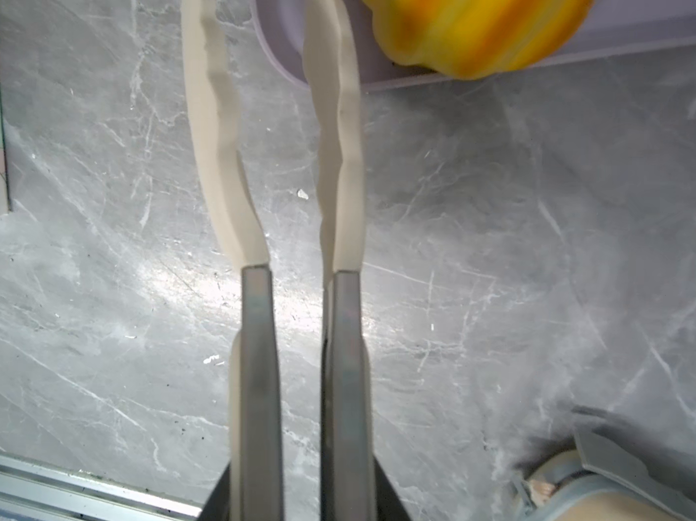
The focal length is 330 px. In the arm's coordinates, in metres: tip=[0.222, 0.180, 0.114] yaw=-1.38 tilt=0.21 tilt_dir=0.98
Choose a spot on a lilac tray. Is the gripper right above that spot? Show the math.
Lilac tray: pixel (634, 21)
Where the gripper would land: (324, 310)
Gap right in the image ≈ 0.121 m
Gap up in the image ≈ 0.127 m
Image right, in the arm's axes = (cos(yaw), sin(yaw)) = (cos(-1.38), sin(-1.38)) = (0.190, -0.982)
Image up, in the arm's axes = (-sin(yaw), cos(yaw)) = (0.982, 0.190)
Move = gap right · image right + gap up · image up = 0.121 · (0.190, -0.982) + 0.127 · (0.982, 0.190) = (0.148, -0.095) m
Target = tip + move = (0.222, 0.180) + (0.148, -0.095) = (0.370, 0.085) m
Length of the move = √(0.148² + (-0.095)²) = 0.176 m
Lined up (within 0.02 m)? 0.176 ≥ 0.02, so no
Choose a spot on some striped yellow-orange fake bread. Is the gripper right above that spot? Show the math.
Striped yellow-orange fake bread: pixel (469, 35)
Where the gripper would land: (324, 310)
Gap right in the image ≈ 0.046 m
Gap up in the image ≈ 0.112 m
Image right, in the arm's axes = (cos(yaw), sin(yaw)) = (cos(-1.38), sin(-1.38)) = (0.190, -0.982)
Image up, in the arm's axes = (-sin(yaw), cos(yaw)) = (0.982, 0.190)
Move = gap right · image right + gap up · image up = 0.046 · (0.190, -0.982) + 0.112 · (0.982, 0.190) = (0.119, -0.024) m
Target = tip + move = (0.222, 0.180) + (0.119, -0.024) = (0.341, 0.156) m
Length of the move = √(0.119² + (-0.024)²) = 0.121 m
Lined up (within 0.02 m)? 0.121 ≥ 0.02, so no
